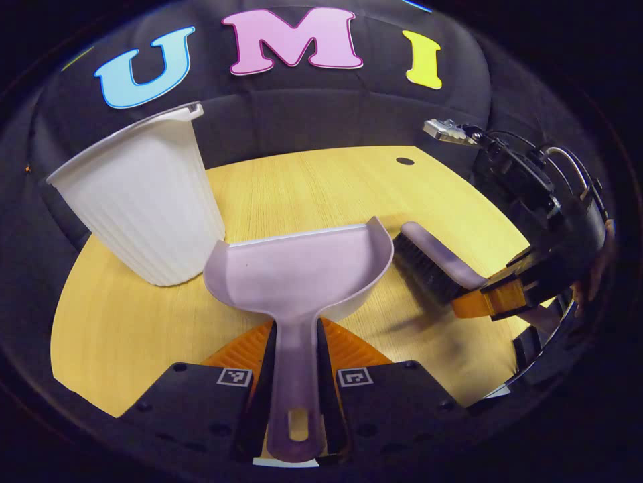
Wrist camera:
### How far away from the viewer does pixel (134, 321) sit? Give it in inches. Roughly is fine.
about 6 inches

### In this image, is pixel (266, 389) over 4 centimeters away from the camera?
yep

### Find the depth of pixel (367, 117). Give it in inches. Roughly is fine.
about 14 inches

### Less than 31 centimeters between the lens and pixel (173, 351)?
yep

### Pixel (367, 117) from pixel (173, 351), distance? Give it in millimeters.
about 499 millimeters

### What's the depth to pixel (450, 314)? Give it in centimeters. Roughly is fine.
about 16 centimeters

